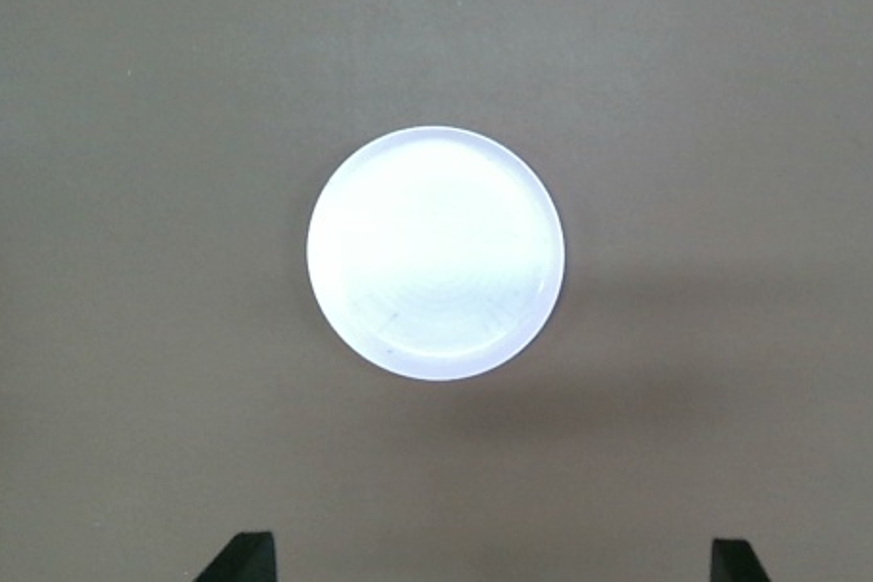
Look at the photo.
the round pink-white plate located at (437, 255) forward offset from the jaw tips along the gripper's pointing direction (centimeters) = 40
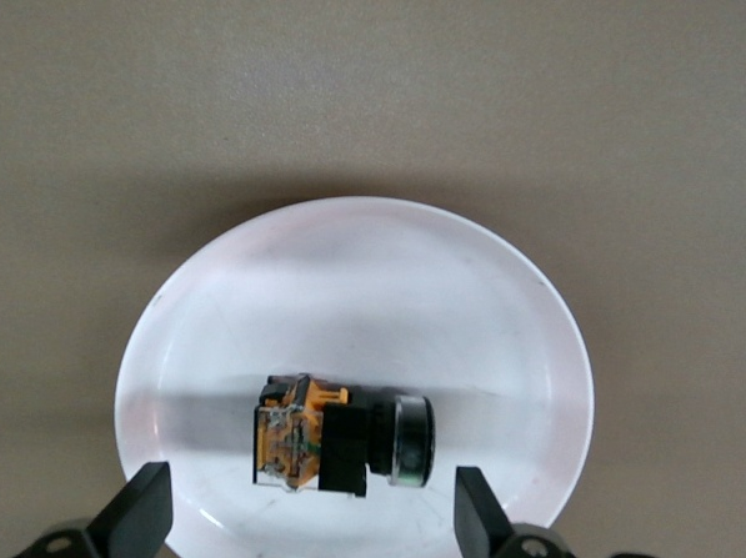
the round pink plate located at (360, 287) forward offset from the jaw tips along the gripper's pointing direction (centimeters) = 3
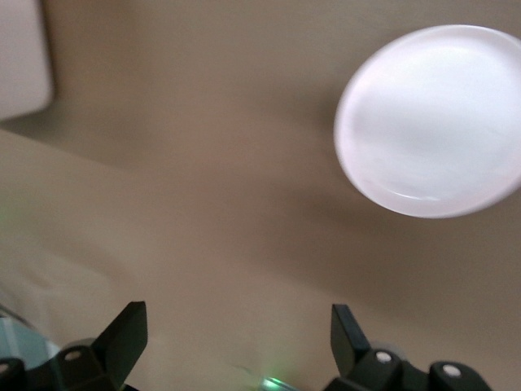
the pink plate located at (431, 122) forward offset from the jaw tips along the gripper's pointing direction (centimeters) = 17
